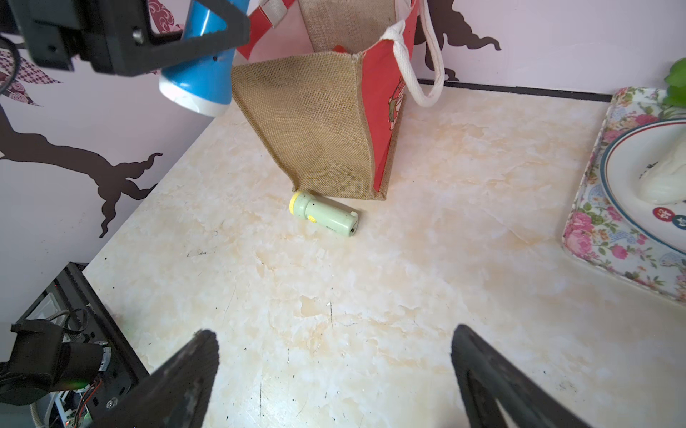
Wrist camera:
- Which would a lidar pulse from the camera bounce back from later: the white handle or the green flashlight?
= the green flashlight
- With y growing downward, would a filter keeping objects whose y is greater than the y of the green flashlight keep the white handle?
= no
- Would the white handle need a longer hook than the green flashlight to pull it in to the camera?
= no
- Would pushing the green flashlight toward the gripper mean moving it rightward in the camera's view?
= yes
